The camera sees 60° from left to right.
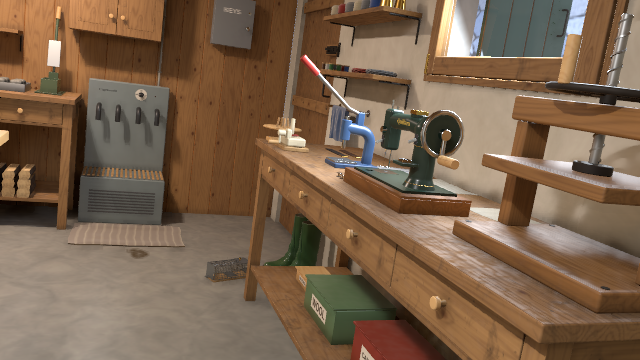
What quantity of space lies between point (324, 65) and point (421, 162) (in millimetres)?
1700

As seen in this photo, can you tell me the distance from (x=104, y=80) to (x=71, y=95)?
12.22 inches

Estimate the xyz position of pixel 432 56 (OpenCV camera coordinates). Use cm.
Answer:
(48.0, -52.7, 235.7)

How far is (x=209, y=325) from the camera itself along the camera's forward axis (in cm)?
258.4

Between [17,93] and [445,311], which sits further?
[17,93]

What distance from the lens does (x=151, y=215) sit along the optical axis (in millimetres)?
3983

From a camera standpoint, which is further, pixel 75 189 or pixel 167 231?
pixel 75 189

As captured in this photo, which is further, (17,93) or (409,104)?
(17,93)

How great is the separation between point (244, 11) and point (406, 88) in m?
2.036

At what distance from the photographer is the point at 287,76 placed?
4479 mm

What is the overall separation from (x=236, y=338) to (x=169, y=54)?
8.076 feet

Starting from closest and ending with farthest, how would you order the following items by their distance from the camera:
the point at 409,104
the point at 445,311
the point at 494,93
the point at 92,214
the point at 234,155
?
the point at 445,311 → the point at 494,93 → the point at 409,104 → the point at 92,214 → the point at 234,155

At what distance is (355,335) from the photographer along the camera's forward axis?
199.6cm

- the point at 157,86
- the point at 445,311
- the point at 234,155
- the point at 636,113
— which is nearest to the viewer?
the point at 636,113

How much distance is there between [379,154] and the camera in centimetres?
281.9

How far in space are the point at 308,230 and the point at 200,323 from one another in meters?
0.903

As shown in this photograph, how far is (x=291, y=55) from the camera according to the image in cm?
443.9

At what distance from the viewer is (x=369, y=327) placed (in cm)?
195.6

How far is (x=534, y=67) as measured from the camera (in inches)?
69.53

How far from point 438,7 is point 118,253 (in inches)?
91.14

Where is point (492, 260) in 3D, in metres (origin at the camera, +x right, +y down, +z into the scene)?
(0.373, 0.174, 1.194)

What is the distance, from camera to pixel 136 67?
4094mm

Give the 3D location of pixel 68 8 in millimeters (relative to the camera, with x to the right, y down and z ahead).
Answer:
(-1762, -1202, 3868)
